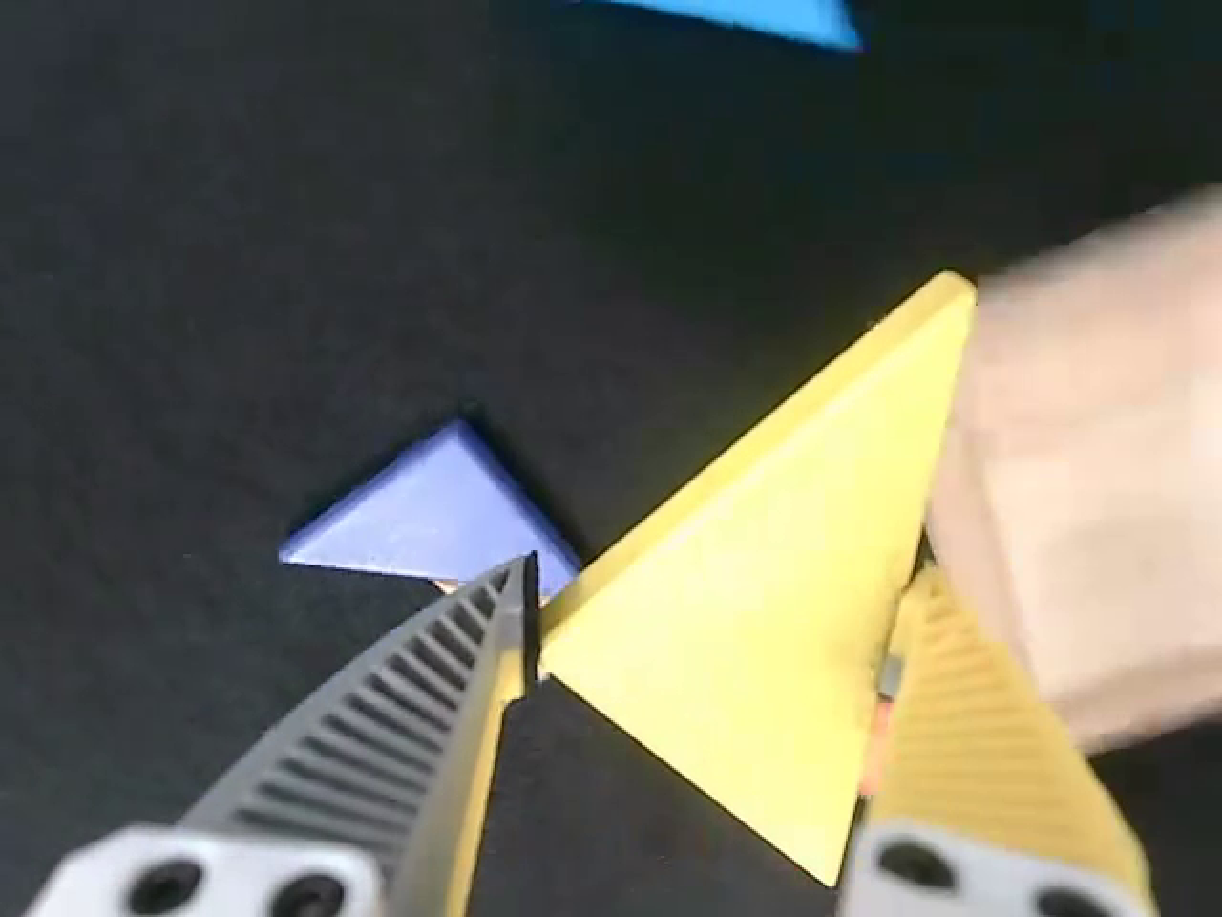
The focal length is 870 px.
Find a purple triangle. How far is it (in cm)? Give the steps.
Pixel: (430, 512)
Endpoints: (427, 579), (445, 427)
Size in pixels = √((445 - 427)² + (579 - 427)²) = 153 px
True size ≈ 3.2 cm
Distance = focal length · true size / size in pixels = 870 · 3.2 / 153 = 18.2 cm
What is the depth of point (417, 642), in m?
0.10
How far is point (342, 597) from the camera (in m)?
0.19
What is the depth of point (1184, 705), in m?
0.21
